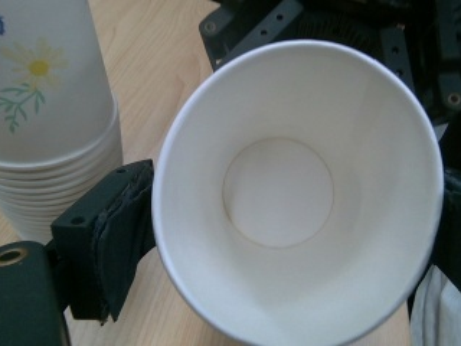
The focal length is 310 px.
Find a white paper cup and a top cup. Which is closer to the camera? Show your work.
White paper cup: pixel (297, 199), depth ≈ 13.5 cm
Top cup: pixel (29, 100), depth ≈ 11.3 cm
Depths: 11.3 < 13.5
Closer: top cup
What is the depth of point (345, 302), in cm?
9.9
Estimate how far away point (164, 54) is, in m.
0.36
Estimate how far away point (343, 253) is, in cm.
11.6
